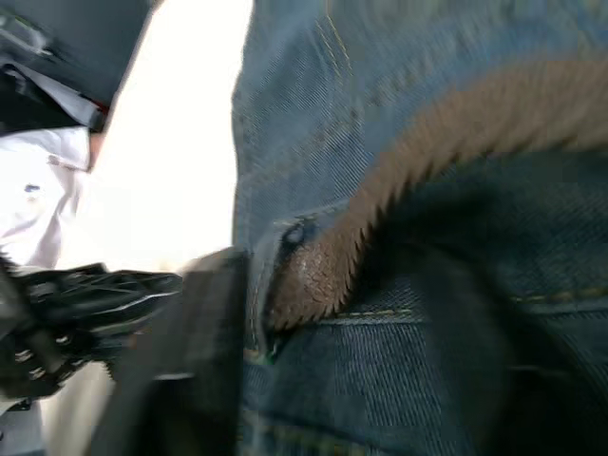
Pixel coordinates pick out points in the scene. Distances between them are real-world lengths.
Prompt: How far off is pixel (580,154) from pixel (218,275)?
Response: 0.081 m

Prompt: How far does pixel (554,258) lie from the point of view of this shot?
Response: 0.080 m

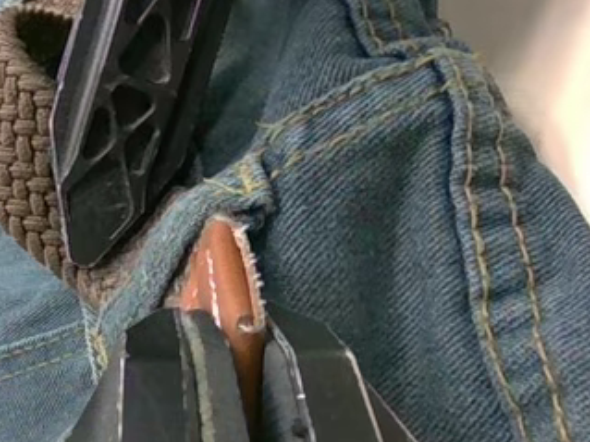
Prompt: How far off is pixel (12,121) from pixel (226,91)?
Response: 0.052 m

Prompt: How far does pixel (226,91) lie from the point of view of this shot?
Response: 0.177 m

